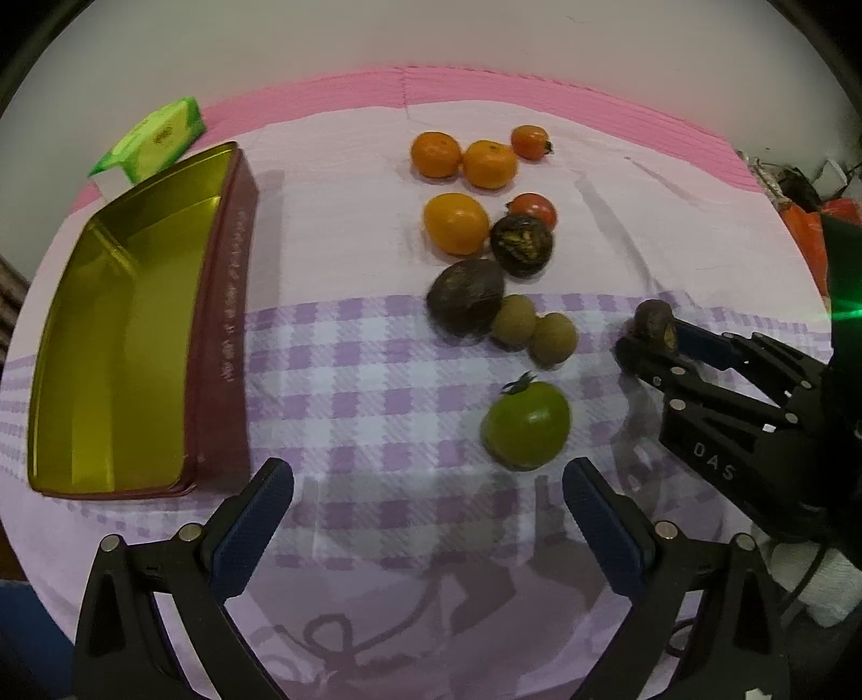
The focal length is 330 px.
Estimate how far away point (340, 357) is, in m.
0.162
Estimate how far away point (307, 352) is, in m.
0.162
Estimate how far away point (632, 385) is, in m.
0.161
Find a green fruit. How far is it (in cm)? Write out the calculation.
Location: (528, 424)
Endpoints: (502, 464), (554, 387)
Size in pixels = sqrt((554 - 502)**2 + (464 - 387)**2) = 93 px
Physical size ~ 3.8 cm
Depth = focal length * physical size / size in pixels = 330 * 3.8 / 93 = 13.5 cm
